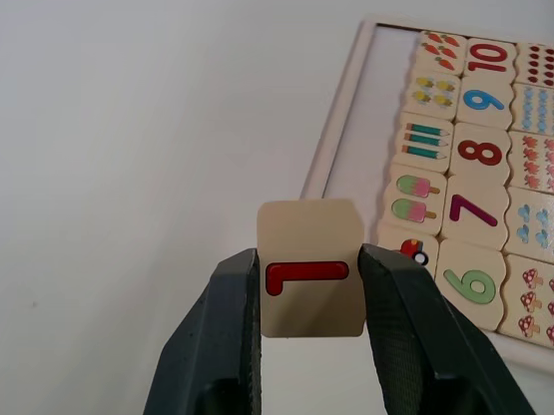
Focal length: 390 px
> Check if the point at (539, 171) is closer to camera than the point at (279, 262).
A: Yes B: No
B
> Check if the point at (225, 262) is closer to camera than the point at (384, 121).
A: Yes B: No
A
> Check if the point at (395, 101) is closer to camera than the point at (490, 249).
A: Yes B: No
B
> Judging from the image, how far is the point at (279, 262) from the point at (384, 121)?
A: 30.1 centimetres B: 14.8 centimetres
B
